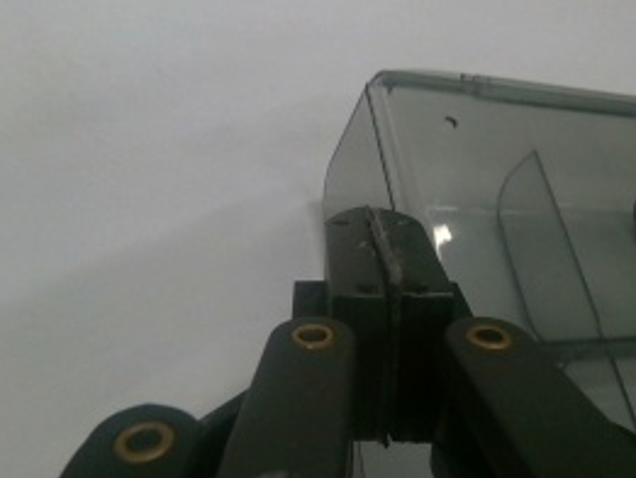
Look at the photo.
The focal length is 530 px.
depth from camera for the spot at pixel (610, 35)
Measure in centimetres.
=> It's about 26.0cm away.
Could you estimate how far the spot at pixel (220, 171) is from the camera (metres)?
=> About 0.161m from the camera.
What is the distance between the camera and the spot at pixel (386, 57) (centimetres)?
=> The depth is 20.7cm.
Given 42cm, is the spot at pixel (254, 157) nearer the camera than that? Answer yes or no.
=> Yes
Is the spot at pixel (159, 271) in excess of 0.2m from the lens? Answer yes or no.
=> No
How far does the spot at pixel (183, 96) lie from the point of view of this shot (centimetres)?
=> I'd say 17.0cm.
